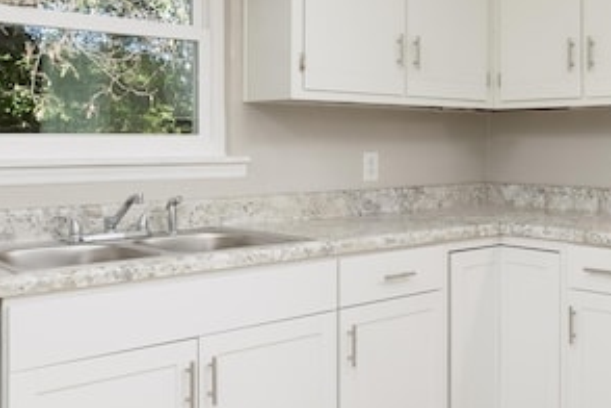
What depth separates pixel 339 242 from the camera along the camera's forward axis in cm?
245

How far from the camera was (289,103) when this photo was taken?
2.97 meters

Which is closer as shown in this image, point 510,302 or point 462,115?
point 510,302

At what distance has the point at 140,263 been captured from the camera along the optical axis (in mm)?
2099

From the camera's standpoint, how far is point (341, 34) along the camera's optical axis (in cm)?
286

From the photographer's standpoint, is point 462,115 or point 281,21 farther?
point 462,115

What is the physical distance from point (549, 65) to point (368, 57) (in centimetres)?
74

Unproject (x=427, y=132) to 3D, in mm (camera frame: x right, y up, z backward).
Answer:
(527, 311, -3487)

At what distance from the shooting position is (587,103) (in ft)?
9.72

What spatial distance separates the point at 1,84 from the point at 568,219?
1.93m

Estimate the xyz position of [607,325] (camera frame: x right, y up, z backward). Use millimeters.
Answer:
(978, -397, -2547)

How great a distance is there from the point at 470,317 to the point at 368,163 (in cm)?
79

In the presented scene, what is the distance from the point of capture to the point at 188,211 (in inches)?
111

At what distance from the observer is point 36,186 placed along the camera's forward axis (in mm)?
2555

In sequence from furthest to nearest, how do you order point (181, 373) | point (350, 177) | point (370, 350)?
point (350, 177), point (370, 350), point (181, 373)

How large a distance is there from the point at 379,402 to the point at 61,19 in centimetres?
155

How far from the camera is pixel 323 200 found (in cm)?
314

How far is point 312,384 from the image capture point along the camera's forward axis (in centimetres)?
243

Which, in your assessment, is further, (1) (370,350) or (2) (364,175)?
(2) (364,175)

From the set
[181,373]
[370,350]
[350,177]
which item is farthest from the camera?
[350,177]

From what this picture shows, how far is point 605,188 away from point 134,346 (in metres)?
1.99

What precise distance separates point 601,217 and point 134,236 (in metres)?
1.69

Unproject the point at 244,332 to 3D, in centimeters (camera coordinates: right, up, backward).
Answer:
(-16, -34, -227)
